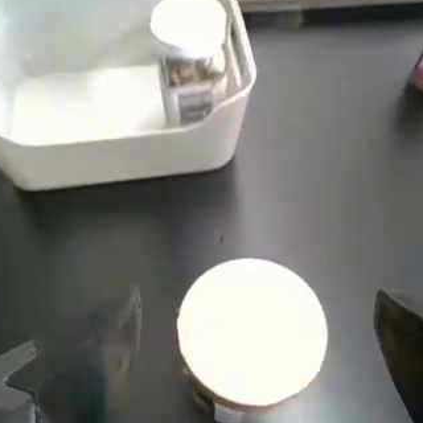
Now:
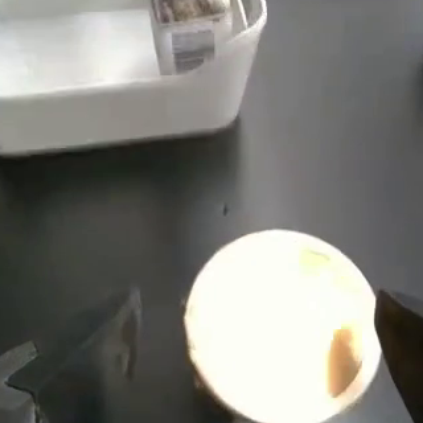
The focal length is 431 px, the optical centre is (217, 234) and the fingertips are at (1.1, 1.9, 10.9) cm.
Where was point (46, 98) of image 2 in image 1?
[72, 146]
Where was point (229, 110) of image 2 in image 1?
[225, 153]
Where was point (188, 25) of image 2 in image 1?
[191, 87]
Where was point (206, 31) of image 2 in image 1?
[206, 91]
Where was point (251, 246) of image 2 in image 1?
[236, 266]
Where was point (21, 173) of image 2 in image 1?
[44, 204]
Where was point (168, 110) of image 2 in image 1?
[173, 153]
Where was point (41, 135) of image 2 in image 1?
[65, 174]
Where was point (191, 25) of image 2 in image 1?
[193, 87]
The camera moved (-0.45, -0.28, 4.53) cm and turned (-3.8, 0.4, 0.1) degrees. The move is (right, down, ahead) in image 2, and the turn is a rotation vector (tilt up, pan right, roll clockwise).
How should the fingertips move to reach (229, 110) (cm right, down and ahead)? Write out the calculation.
Same point in image 1: (225, 153)
Lens distortion: small
Without the rotation = (225, 153) rotated by (3.8, -0.4, -0.1) degrees = (222, 123)
Disparity in y = 123 - 110 = 13 px
Pixels from centre = 123 - 234 = -111 px
Depth = (focal length * move down - pixels from centre * move ahead) / disparity = (431 * (-0.28) - (-111) * 4.53) / 13 = (-120.68 - (-502.83)) / 13 = 382.15 / 13 = 29.4 cm
Right of the camera = (x - centre x) * depth / focal length = (229 - 217) * 29.4 / 431 = 0.8 cm
Down from the camera = (y - centre y) * depth / focal length = (110 - 234) * 29.4 / 431 = -8.5 cm
Offset = (right, down, depth) - fingertips = (0.8, -8.5, 29.4) - (1.1, 1.9, 10.9) = (-0.3, -10.4, 18.5) cm
Between the fingers? no
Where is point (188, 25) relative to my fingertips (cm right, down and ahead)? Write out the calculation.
Same point in image 1: (191, 87)
Lens distortion: small
Without the rotation = (191, 87) rotated by (3.8, -0.4, -0.1) degrees = (187, 54)
Disparity in y = 54 - 25 = 29 px
Pixels from centre = 54 - 234 = -180 px
Depth = (focal length * move down - pixels from centre * move ahead) / disparity = (431 * (-0.28) - (-180) * 4.53) / 29 = (-120.68 - (-815.4)) / 29 = 694.72 / 29 = 24.0 cm
Right of the camera = (x - centre x) * depth / focal length = (188 - 217) * 24.0 / 431 = -1.6 cm
Down from the camera = (y - centre y) * depth / focal length = (25 - 234) * 24.0 / 431 = -11.6 cm
Offset = (right, down, depth) - fingertips = (-1.6, -11.6, 24.0) - (1.1, 1.9, 10.9) = (-2.7, -13.5, 13.1) cm
Between the fingers? no
